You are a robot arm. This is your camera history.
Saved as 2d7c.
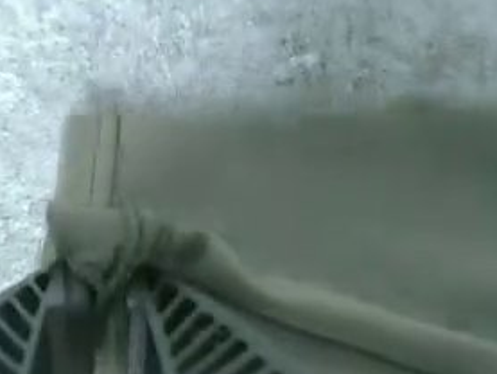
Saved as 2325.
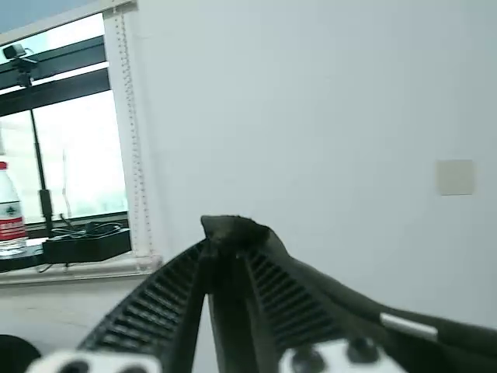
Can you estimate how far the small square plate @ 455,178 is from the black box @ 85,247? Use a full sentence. Going straight from the black box @ 85,247 to the small square plate @ 455,178 covers 73.0 cm.
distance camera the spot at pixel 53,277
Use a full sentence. Measured from the camera, the spot at pixel 53,277 is 75.8 cm away.
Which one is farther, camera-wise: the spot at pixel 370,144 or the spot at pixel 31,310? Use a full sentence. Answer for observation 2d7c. As for the spot at pixel 370,144 and the spot at pixel 31,310, the farther away is the spot at pixel 370,144.
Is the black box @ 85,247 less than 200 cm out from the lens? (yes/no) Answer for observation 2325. yes
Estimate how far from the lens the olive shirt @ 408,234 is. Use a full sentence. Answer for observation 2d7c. The z-distance from the camera to the olive shirt @ 408,234 is 26.9 cm.
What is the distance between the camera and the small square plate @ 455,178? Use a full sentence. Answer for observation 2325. The distance between the lens and the small square plate @ 455,178 is 60.2 cm.
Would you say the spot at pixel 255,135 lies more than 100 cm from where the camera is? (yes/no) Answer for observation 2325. no
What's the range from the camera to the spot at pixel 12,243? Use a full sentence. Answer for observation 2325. The camera is separated from the spot at pixel 12,243 by 87.5 cm.
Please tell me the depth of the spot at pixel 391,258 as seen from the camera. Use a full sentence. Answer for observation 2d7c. The camera is separated from the spot at pixel 391,258 by 26.5 cm.
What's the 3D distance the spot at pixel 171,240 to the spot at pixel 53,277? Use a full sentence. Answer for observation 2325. The distance from the spot at pixel 171,240 to the spot at pixel 53,277 is 28.3 cm.
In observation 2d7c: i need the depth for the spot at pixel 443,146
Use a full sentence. The camera is separated from the spot at pixel 443,146 by 28.1 cm.
